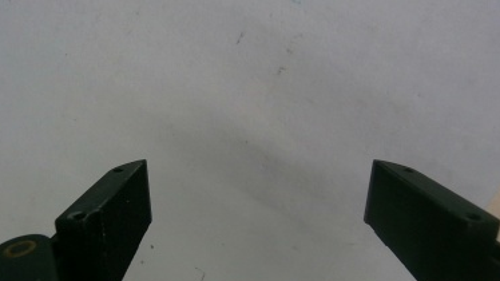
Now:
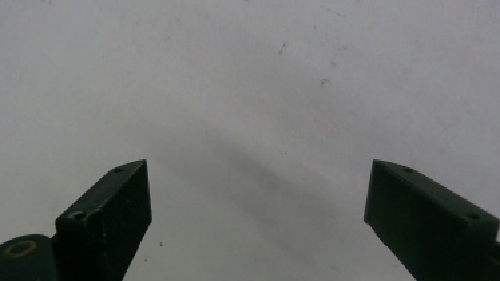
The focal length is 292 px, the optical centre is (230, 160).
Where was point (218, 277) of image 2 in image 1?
[190, 262]
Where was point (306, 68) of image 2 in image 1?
[264, 57]
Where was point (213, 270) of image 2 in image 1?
[185, 256]
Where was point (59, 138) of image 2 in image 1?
[31, 137]
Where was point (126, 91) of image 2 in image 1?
[91, 88]
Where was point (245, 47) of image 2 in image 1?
[203, 38]
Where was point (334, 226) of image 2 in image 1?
[296, 210]
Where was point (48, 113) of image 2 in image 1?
[18, 112]
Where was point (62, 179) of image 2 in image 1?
[37, 177]
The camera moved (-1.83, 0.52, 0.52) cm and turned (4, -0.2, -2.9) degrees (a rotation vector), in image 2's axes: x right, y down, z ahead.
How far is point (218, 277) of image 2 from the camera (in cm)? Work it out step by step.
Same point in image 1: (190, 262)
Lens distortion: small
Without the rotation = (190, 262) rotated by (-4, 0.2, 2.9) degrees = (184, 283)
Parallax in x = 184 - 218 = -34 px
Pixels from centre = 184 - 230 = -46 px
Depth = (focal length * move right - pixels from centre * move ahead) / parallax = (292 * (-1.83) - (-46) * 0.52) / (-34) = (-534.36 - (-23.92)) / (-34) = -510.44 / (-34) = 15.0 cm
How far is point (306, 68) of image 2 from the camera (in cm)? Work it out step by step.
Same point in image 1: (264, 57)
Lens distortion: small
Without the rotation = (264, 57) rotated by (-4, 0.2, 2.9) degrees = (269, 81)
Parallax in x = 269 - 306 = -37 px
Pixels from centre = 269 - 230 = 39 px
Depth = (focal length * move right - pixels from centre * move ahead) / parallax = (292 * (-1.83) - 39 * 0.52) / (-37) = (-534.36 - 20.28) / (-37) = -554.64 / (-37) = 15.0 cm
